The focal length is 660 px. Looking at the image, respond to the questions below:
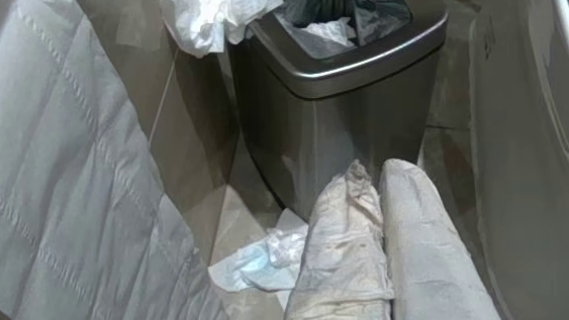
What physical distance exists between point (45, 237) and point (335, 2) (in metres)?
0.626

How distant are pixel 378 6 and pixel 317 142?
155mm

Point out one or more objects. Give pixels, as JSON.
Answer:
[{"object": "waste bin", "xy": [337, 55]}]

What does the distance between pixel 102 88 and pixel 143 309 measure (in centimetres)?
10.5

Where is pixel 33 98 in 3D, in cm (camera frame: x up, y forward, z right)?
(1.7, 19.1, -7.0)

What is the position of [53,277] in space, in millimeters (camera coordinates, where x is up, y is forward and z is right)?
(-37, 207, -72)

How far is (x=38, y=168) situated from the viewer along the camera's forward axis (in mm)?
195

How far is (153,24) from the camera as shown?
56.4 centimetres

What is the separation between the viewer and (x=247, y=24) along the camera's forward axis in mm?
612

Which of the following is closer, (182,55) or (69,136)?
(69,136)

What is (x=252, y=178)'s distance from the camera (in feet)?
2.846

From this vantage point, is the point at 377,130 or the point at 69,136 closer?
the point at 69,136

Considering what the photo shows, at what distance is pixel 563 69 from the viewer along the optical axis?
437 mm

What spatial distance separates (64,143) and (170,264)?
114mm

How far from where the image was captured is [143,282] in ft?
0.923

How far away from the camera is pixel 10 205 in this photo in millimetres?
182

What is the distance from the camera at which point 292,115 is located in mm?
630
